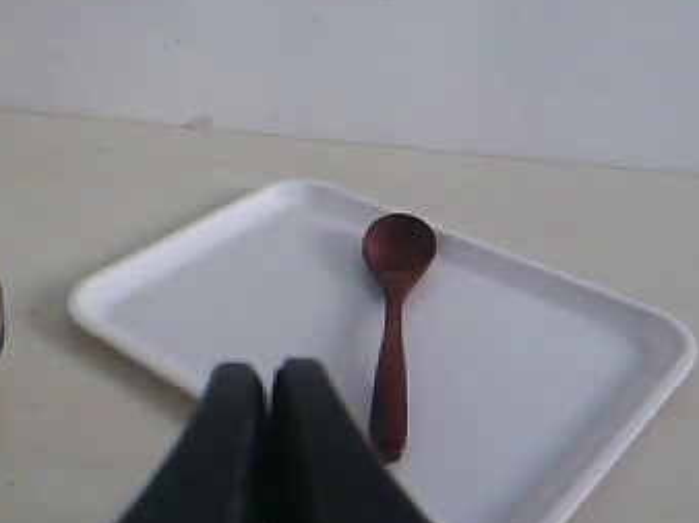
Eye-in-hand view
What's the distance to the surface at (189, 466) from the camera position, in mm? Somewhere near 92 mm.
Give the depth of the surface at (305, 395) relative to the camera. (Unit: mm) The surface at (305, 395) sits about 107 mm away.
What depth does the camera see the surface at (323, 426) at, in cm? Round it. Depth: 10 cm.
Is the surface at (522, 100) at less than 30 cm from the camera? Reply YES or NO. NO
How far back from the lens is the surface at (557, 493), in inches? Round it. Close to 16 in.
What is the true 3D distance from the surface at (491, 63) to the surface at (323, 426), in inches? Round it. My estimate is 23 in.
